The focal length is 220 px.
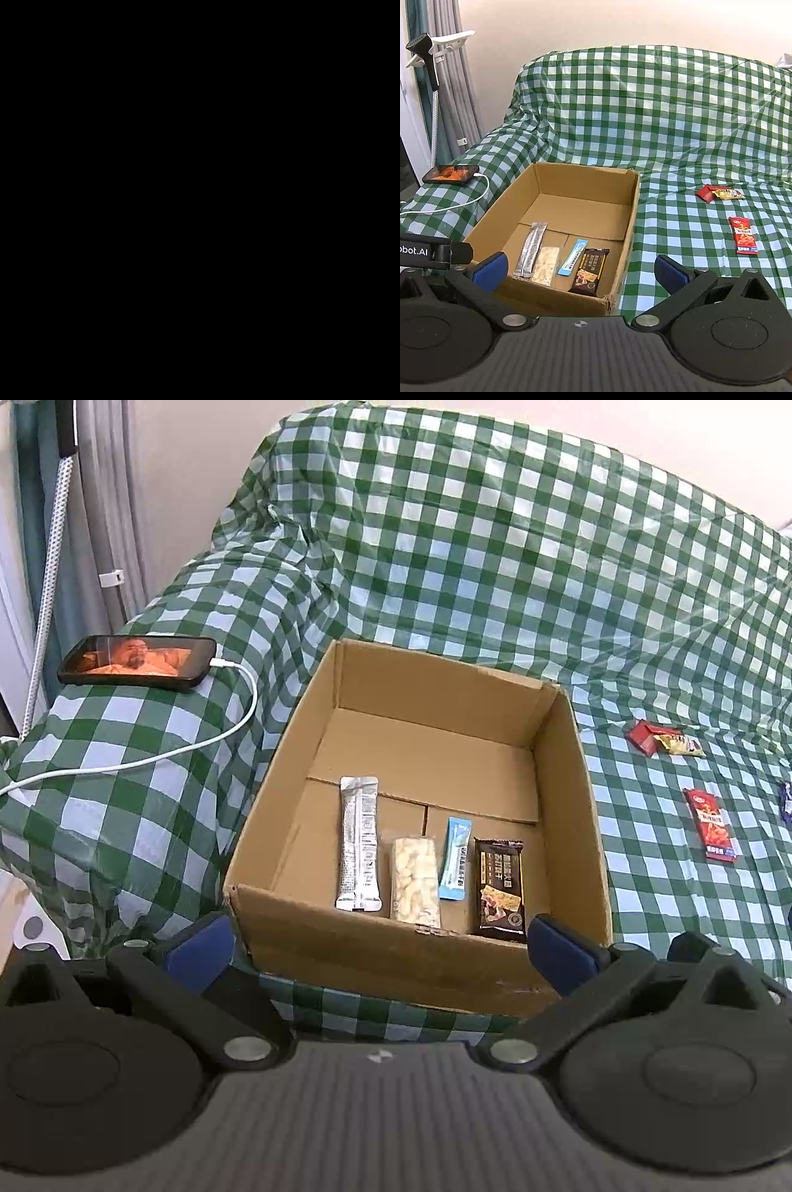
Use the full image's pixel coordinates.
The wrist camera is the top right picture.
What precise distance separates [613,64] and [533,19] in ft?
1.450

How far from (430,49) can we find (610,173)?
0.801 m

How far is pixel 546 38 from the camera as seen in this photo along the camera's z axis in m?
0.774

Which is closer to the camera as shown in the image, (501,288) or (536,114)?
(501,288)

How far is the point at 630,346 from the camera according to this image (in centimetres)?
4.6

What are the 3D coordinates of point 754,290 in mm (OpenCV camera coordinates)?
(66, 38, 70)

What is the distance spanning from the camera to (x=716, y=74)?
2.080 ft

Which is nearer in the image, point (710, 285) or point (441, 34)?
point (710, 285)

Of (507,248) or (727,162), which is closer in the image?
(507,248)

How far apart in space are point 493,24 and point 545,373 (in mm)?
1205

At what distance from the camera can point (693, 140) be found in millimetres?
724

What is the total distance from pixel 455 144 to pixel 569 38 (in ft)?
2.213

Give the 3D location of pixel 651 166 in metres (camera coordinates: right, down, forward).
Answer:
(0.187, -0.097, 0.745)

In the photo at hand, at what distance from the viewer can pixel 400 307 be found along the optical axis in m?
0.044

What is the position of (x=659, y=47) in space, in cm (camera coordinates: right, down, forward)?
(23.1, -52.3, 65.2)

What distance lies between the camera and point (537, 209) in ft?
1.883

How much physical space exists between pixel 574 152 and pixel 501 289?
0.595m

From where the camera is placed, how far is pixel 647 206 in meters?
0.610

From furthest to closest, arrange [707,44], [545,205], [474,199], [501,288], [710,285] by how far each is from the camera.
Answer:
[707,44], [545,205], [474,199], [501,288], [710,285]

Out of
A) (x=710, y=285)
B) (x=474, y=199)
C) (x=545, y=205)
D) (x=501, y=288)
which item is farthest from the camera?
(x=545, y=205)

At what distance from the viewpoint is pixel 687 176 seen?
0.707 metres

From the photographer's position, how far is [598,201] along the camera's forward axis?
59.4 centimetres

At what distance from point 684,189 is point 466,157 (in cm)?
65.0
